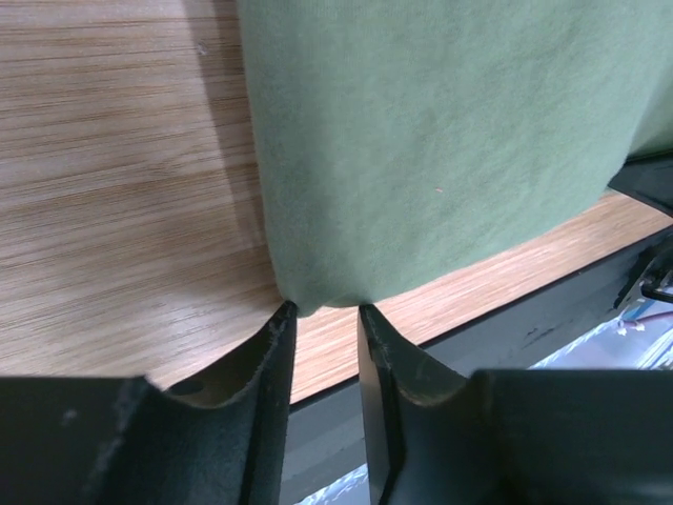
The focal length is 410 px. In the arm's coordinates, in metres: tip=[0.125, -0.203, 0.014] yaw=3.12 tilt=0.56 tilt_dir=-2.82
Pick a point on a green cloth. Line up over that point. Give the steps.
Green cloth: pixel (431, 132)
Where the gripper would land: (321, 296)
Error right in the image ≈ 0.045 m
Error up in the image ≈ 0.053 m
Image right, in the arm's axes = (cos(yaw), sin(yaw)) = (cos(3.12), sin(3.12)) = (-1.000, 0.022)
Image up, in the arm's axes = (-sin(yaw), cos(yaw)) = (-0.022, -1.000)
Move = error right × image right + error up × image up = 0.045 × (-1.000, 0.022) + 0.053 × (-0.022, -1.000) = (-0.046, -0.052) m
Goal = tip + move = (0.125, -0.203) + (-0.046, -0.052) = (0.079, -0.255) m
Distance to move = √((-0.046)² + (-0.052)²) = 0.069 m
Lined up before moving (within 0.02 m)? 0.069 ≥ 0.02, so no
